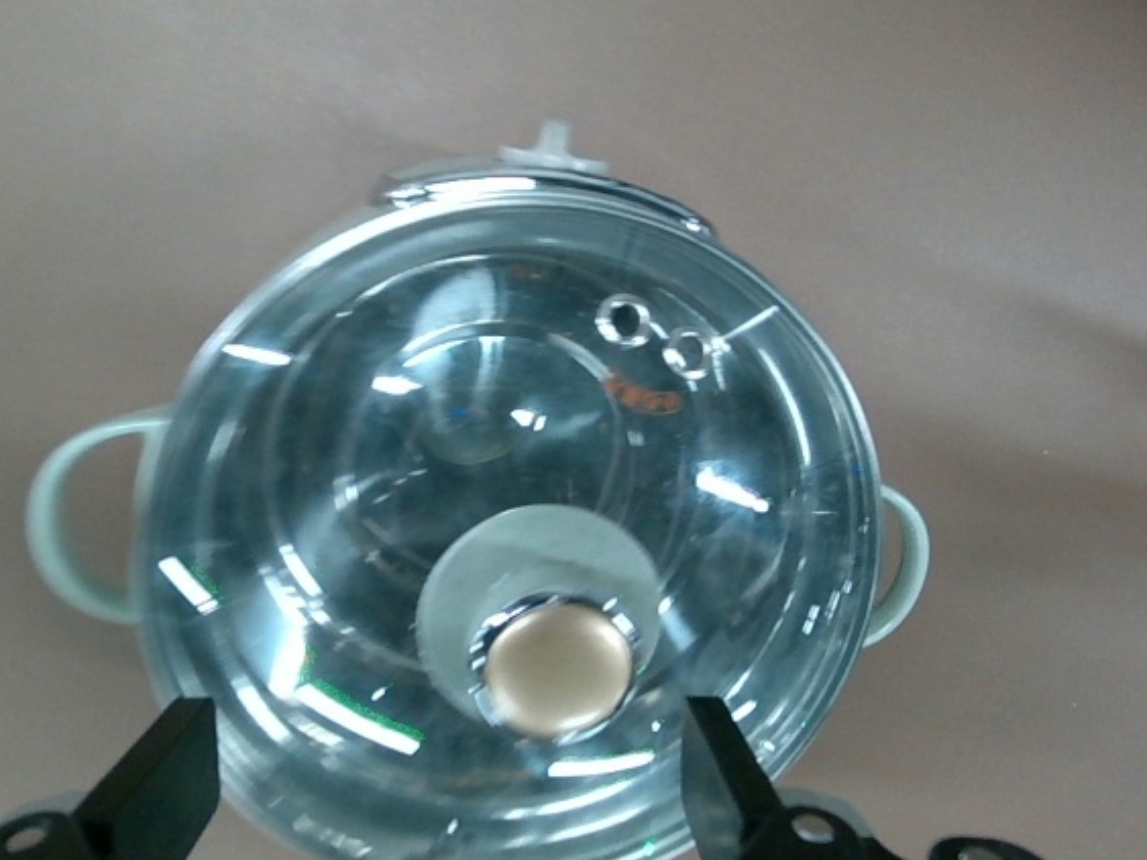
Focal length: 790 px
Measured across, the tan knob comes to 4 cm.
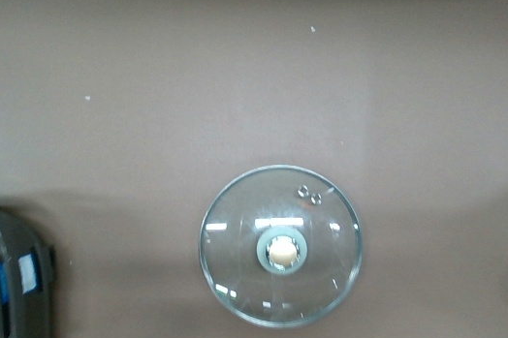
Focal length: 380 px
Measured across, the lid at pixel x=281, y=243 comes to 24 cm.
